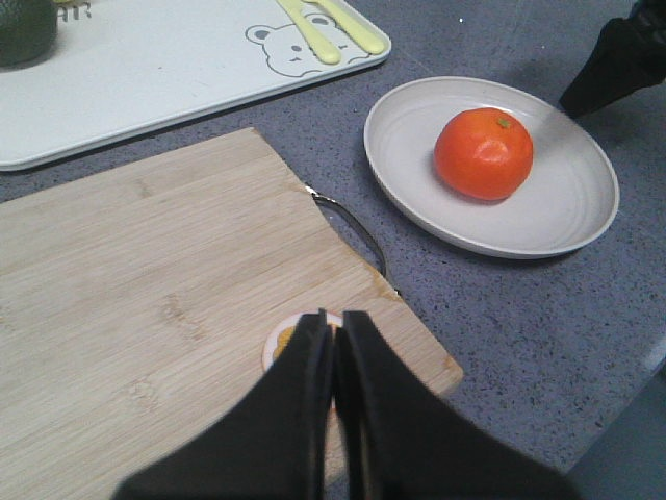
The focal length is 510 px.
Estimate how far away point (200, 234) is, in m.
0.321
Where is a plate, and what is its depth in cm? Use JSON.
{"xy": [562, 207], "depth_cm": 40.4}
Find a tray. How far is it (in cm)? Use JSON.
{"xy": [187, 74], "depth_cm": 44.7}
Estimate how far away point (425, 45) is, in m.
0.543
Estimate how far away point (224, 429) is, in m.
0.071
